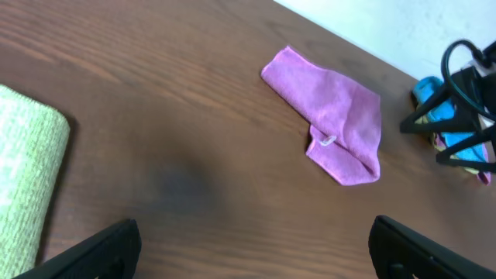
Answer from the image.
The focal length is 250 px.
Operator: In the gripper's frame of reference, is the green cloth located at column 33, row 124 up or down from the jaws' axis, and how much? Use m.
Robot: 0.004 up
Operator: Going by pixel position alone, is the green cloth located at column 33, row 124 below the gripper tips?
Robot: no
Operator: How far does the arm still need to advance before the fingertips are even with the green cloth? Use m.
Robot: 0.093
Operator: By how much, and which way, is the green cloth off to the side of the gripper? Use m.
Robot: 0.153 left
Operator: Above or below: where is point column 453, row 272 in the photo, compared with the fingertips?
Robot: below
